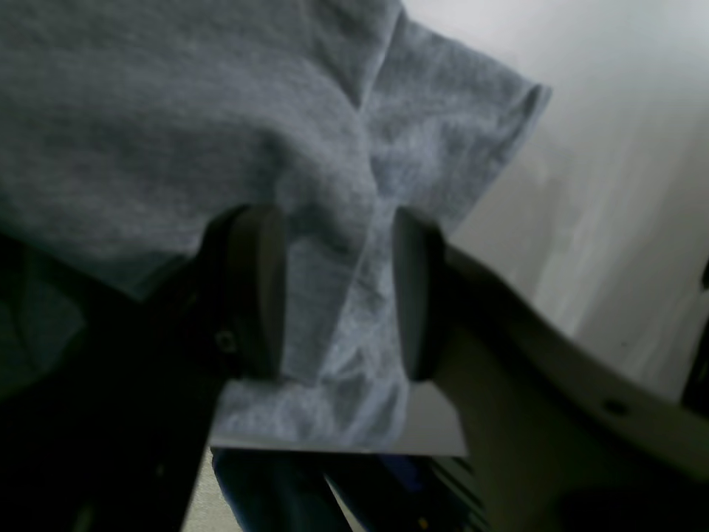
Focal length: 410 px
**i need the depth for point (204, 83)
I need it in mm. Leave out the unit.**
133

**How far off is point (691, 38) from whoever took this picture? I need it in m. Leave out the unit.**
0.359

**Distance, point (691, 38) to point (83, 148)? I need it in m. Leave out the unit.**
0.474

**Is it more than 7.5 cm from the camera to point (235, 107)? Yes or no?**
Yes.

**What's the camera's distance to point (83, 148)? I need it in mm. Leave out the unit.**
119

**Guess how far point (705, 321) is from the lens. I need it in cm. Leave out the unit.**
49.6

